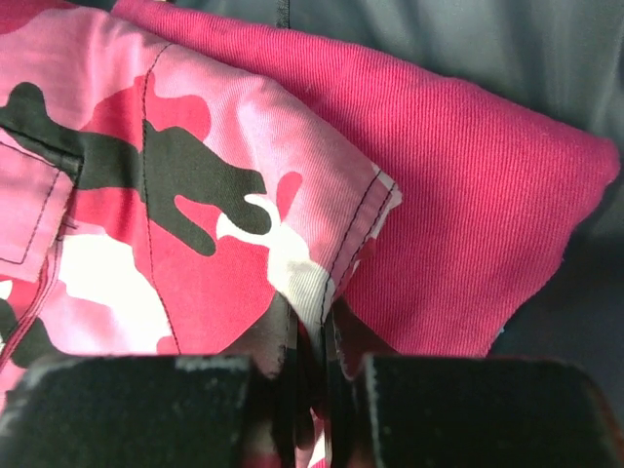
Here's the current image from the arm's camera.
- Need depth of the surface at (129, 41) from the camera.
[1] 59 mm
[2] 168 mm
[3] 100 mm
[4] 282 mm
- 2
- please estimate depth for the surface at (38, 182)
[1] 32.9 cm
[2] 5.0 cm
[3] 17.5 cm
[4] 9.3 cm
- 3
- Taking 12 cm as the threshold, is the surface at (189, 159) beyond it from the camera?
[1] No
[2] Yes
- 2
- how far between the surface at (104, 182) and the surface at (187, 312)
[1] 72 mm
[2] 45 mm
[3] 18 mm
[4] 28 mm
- 1
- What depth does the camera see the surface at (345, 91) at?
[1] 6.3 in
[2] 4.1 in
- 1
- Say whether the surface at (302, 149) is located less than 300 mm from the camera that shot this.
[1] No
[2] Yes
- 2
